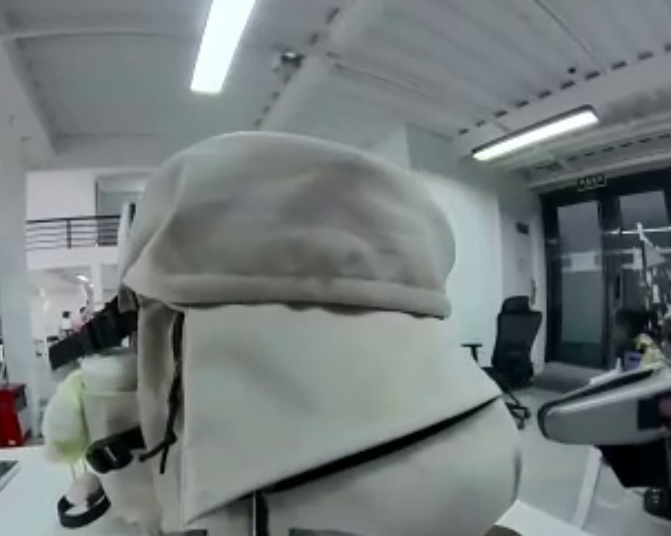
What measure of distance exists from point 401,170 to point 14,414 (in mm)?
2955

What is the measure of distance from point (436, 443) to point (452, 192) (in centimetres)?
393.7

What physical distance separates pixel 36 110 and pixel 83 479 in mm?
3029

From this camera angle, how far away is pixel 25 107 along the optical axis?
185.4cm

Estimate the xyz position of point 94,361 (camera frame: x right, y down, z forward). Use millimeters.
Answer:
(-205, 70, 231)

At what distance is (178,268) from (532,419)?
3.701m

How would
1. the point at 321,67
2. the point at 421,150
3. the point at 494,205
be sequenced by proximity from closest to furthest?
the point at 321,67 → the point at 421,150 → the point at 494,205

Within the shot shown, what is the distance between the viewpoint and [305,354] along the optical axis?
209mm

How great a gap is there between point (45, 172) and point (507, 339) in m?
4.722

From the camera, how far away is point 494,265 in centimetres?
407.3

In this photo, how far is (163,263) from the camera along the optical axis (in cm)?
20.1

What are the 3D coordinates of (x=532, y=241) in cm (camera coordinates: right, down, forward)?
(274.0, -47.6, 476.3)

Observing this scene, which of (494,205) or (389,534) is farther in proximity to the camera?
(494,205)

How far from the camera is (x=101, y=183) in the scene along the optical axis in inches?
140.67

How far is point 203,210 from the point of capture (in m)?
0.208

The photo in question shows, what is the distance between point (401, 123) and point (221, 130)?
1.793m

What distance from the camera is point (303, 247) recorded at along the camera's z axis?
242 millimetres

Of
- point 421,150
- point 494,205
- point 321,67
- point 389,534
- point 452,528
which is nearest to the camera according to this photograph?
point 389,534

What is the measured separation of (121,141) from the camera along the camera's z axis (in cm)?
291.1

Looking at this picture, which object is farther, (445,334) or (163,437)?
(445,334)

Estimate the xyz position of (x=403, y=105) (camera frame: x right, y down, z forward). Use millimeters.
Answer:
(666, -1533, 3299)

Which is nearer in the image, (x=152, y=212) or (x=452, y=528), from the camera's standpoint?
(x=452, y=528)

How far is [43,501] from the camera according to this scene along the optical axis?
0.244 m
